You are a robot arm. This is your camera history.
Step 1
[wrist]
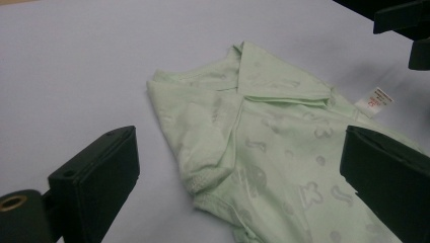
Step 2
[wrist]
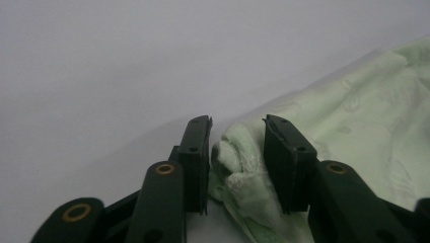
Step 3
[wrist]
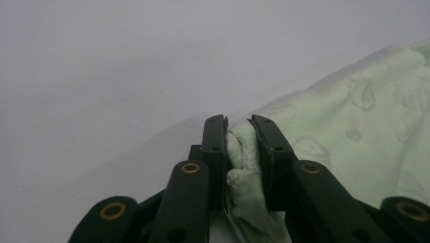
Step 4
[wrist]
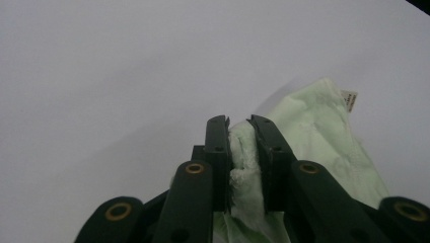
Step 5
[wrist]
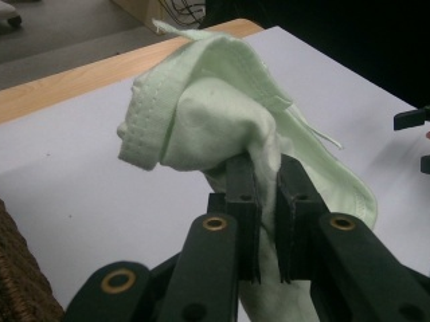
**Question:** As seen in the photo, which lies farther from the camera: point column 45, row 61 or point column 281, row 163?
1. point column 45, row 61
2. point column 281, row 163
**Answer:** 1. point column 45, row 61

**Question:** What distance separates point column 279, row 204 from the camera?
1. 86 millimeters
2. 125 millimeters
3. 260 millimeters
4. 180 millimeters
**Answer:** 1. 86 millimeters

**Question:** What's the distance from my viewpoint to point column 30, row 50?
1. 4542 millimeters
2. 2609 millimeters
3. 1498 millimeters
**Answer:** 3. 1498 millimeters

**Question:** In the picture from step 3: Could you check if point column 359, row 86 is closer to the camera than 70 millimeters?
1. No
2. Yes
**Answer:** 1. No

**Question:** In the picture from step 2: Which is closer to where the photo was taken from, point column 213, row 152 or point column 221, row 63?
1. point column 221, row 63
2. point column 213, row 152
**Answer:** 2. point column 213, row 152

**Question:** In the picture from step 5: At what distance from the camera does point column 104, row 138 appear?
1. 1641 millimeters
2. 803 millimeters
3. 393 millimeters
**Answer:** 3. 393 millimeters

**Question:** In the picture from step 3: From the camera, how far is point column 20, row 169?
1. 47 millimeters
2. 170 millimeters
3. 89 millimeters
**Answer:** 3. 89 millimeters

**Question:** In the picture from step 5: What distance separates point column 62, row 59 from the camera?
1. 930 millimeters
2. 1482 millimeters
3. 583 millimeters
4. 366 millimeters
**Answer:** 2. 1482 millimeters

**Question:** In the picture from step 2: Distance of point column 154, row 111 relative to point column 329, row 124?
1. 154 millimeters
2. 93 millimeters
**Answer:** 2. 93 millimeters

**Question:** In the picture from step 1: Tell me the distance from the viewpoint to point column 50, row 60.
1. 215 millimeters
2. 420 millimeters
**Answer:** 1. 215 millimeters

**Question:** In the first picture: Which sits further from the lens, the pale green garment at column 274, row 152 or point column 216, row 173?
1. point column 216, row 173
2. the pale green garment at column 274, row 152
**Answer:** 2. the pale green garment at column 274, row 152

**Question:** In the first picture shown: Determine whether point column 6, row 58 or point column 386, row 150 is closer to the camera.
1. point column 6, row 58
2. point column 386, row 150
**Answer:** 2. point column 386, row 150

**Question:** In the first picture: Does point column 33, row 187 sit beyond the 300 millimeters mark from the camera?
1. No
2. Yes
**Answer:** 1. No

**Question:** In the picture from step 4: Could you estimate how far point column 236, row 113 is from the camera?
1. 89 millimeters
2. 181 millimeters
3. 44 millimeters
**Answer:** 2. 181 millimeters

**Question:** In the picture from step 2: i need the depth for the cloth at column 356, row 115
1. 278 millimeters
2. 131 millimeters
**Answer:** 2. 131 millimeters

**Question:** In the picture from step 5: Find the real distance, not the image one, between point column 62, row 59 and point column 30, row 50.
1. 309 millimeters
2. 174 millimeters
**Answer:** 2. 174 millimeters

